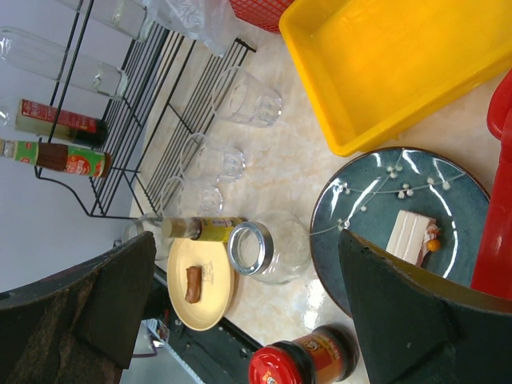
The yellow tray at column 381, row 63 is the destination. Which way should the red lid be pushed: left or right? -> Right.
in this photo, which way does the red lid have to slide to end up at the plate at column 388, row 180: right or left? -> Right.
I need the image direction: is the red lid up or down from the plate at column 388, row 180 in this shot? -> Down.
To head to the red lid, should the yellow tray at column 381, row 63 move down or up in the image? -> Down.
